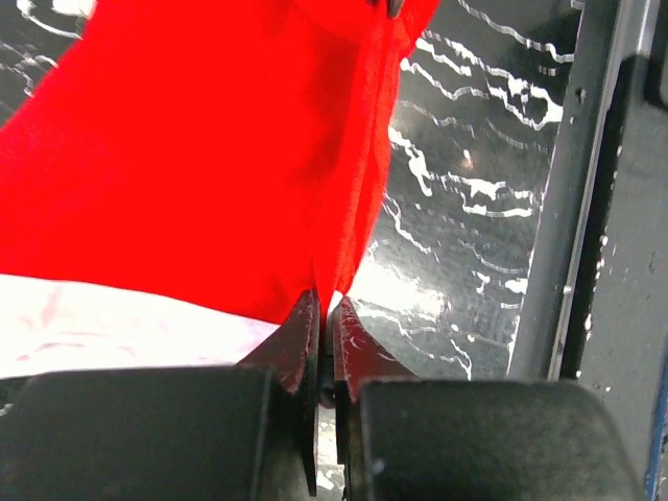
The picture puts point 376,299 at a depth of 202mm.
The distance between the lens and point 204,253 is 177mm.
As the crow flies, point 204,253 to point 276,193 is 41mm.
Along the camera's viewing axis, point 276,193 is 185mm out.
